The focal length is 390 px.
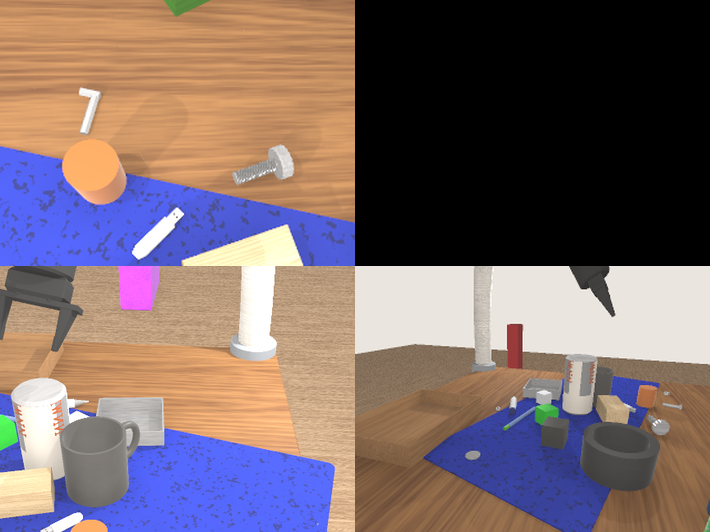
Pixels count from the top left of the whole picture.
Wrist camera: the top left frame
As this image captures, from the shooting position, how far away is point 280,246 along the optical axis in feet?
0.901

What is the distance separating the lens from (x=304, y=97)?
14.38 inches

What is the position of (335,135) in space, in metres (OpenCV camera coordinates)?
(0.148, 0.002, 0.350)

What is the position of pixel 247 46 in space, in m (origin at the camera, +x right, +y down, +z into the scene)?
(0.070, -0.083, 0.387)

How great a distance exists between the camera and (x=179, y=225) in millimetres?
317

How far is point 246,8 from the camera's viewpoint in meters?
0.404

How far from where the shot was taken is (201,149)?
1.131ft

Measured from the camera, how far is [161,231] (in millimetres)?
305

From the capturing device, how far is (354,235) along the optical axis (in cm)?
31.2

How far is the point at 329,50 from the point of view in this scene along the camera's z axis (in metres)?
0.386
